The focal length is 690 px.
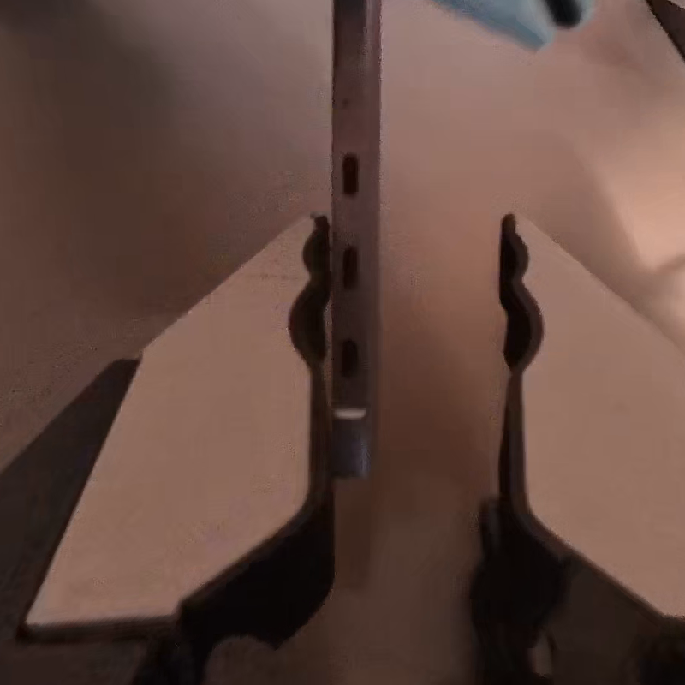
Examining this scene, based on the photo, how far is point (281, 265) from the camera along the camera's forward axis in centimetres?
11.6

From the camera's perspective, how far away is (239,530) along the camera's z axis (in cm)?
7.4

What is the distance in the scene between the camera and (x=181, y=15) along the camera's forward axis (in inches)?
9.12

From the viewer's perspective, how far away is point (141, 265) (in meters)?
0.180

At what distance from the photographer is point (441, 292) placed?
237 millimetres

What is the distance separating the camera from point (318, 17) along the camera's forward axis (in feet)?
0.901

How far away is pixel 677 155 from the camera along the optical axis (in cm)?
43.3

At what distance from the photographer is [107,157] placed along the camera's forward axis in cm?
18.9
